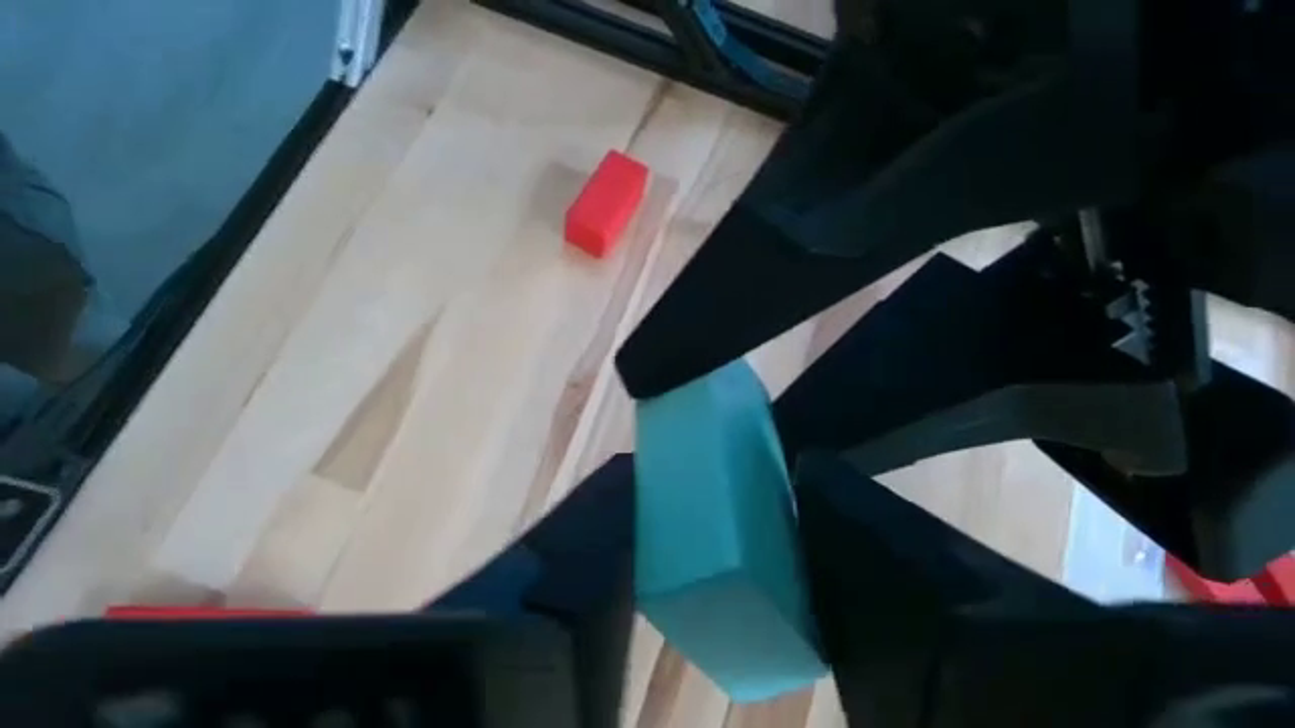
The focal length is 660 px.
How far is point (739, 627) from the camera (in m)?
0.082
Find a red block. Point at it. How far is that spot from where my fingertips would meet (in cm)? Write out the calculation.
Where the fingertips would meet: pixel (723, 478), depth: about 10.9 cm
Red block: pixel (599, 213), depth: about 40.9 cm
Ahead = object depth - fingertip depth = 40.9 - 10.9 = 30.0 cm
Right of the fingertips: about -4.8 cm
Down from the fingertips: about -11.4 cm
Distance = sqrt(ahead^2 + right^2 + down^2) = sqrt(30.0^2 + (-4.8)^2 + (-11.4)^2) = 32.4 cm
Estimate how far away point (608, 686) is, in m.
0.076
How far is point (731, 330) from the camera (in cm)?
10.2
